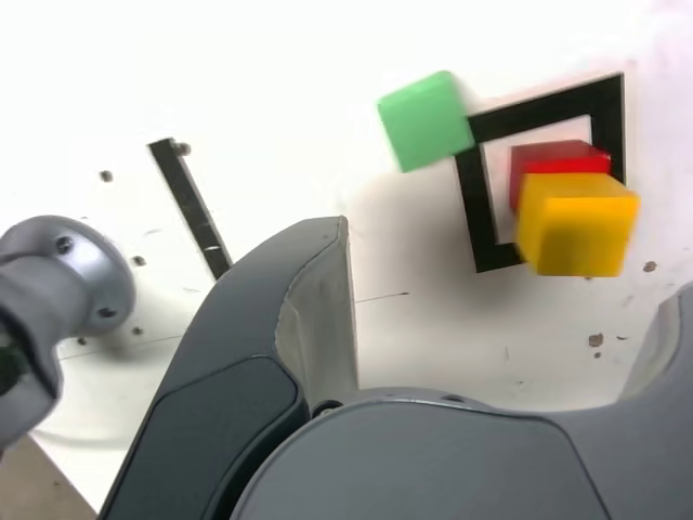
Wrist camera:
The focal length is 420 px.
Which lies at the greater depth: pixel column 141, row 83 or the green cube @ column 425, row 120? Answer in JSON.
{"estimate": "pixel column 141, row 83"}
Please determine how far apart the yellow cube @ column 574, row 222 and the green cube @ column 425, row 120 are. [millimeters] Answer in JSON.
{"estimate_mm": 87}
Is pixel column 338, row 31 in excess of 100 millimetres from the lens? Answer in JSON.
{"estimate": true}
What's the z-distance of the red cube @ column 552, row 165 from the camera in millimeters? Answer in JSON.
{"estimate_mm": 219}
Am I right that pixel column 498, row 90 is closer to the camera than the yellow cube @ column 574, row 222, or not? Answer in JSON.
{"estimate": false}
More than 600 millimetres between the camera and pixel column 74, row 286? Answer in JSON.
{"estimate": false}
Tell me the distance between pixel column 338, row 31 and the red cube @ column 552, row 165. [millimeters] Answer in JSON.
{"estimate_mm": 139}
